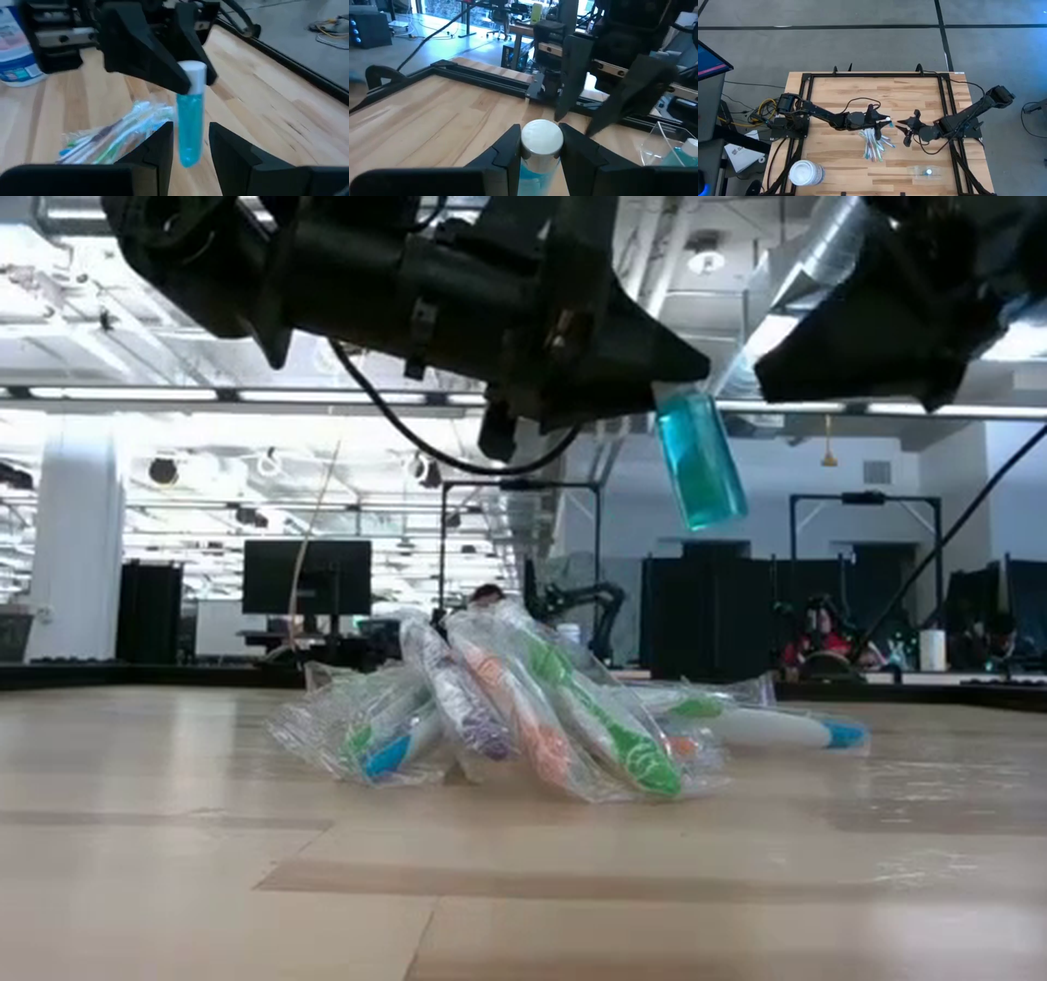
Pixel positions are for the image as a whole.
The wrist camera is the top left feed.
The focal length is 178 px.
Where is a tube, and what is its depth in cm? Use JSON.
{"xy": [189, 125], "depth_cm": 14.4}
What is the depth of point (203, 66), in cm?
12.9
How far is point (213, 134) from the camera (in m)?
0.093
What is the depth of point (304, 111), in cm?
35.2
